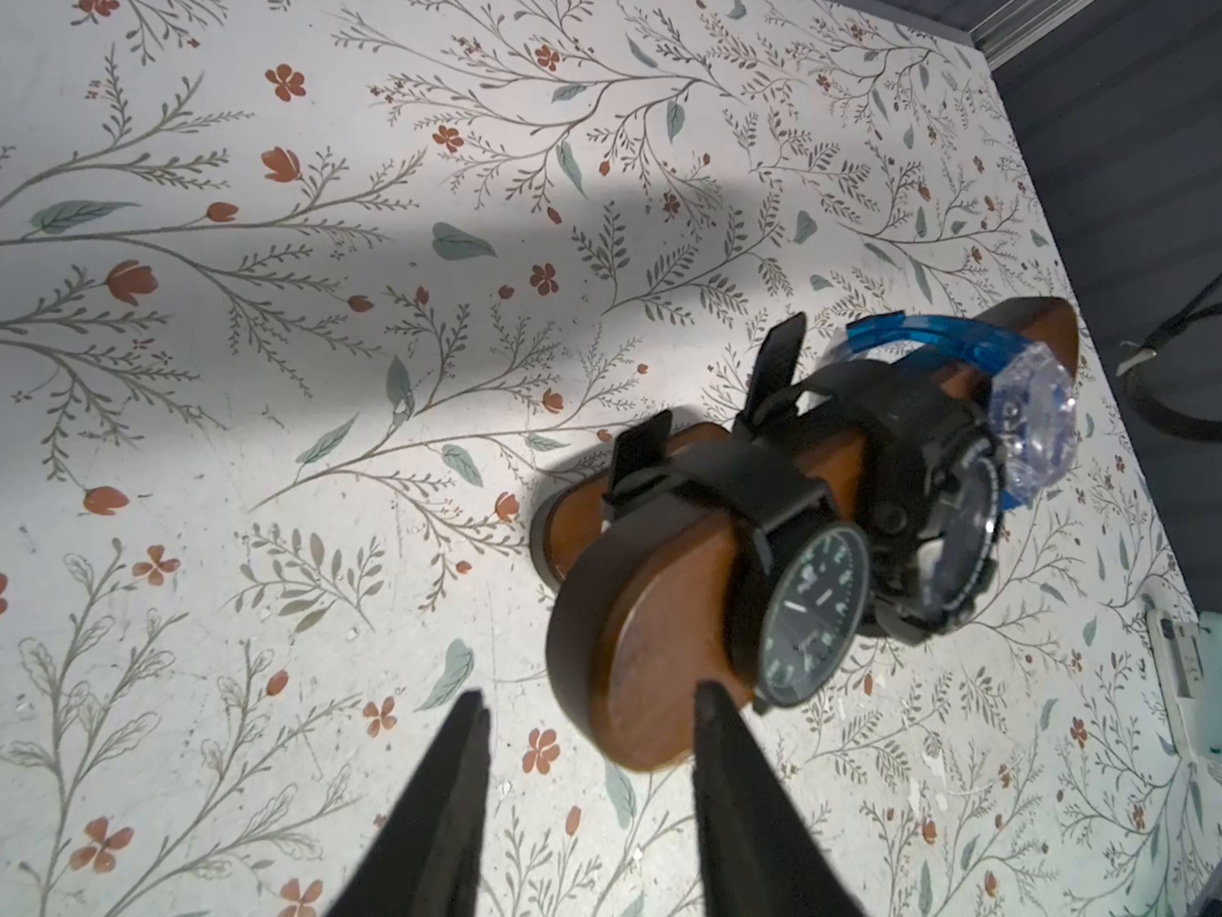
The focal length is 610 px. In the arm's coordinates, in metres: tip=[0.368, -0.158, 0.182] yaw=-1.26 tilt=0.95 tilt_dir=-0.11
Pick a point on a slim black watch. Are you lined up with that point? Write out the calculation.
Slim black watch: pixel (811, 612)
Going straight down, the gripper lands at: (367, 665)
Offset right in the image: about 0.058 m
Offset up in the image: about 0.015 m
Image right, in the arm's axes = (cos(yaw), sin(yaw)) = (cos(-1.26), sin(-1.26)) = (0.306, -0.952)
Image up, in the arm's axes = (-sin(yaw), cos(yaw)) = (0.952, 0.306)
Move = offset right * image right + offset up * image up = 0.058 * (0.306, -0.952) + 0.015 * (0.952, 0.306) = (0.032, -0.051) m
Goal = tip + move = (0.368, -0.158) + (0.032, -0.051) = (0.400, -0.209) m
Length of the move = sqrt(0.032^2 + (-0.051)^2) = 0.060 m
Lined up (within 0.02 m)? 0.060 >= 0.02, so no
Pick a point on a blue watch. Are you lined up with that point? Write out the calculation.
Blue watch: pixel (1036, 424)
Going straight down, the gripper lands at: (367, 665)
Offset right in the image: about 0.144 m
Offset up in the image: about 0.063 m
Image right, in the arm's axes = (cos(yaw), sin(yaw)) = (cos(-1.26), sin(-1.26)) = (0.306, -0.952)
Image up, in the arm's axes = (-sin(yaw), cos(yaw)) = (0.952, 0.306)
Move = offset right * image right + offset up * image up = 0.144 * (0.306, -0.952) + 0.063 * (0.952, 0.306) = (0.104, -0.118) m
Goal = tip + move = (0.368, -0.158) + (0.104, -0.118) = (0.472, -0.276) m
Length of the move = sqrt(0.104^2 + (-0.118)^2) = 0.157 m
Lined up (within 0.02 m)? 0.157 >= 0.02, so no
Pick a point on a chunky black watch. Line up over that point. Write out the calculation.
Chunky black watch: pixel (935, 489)
Going straight down, the gripper lands at: (367, 665)
Offset right in the image: about 0.086 m
Offset up in the image: about 0.040 m
Image right, in the arm's axes = (cos(yaw), sin(yaw)) = (cos(-1.26), sin(-1.26)) = (0.306, -0.952)
Image up, in the arm's axes = (-sin(yaw), cos(yaw)) = (0.952, 0.306)
Move = offset right * image right + offset up * image up = 0.086 * (0.306, -0.952) + 0.040 * (0.952, 0.306) = (0.064, -0.070) m
Goal = tip + move = (0.368, -0.158) + (0.064, -0.070) = (0.432, -0.228) m
Length of the move = sqrt(0.064^2 + (-0.070)^2) = 0.095 m
Already lined up (within 0.02 m)? 0.095 >= 0.02, so no
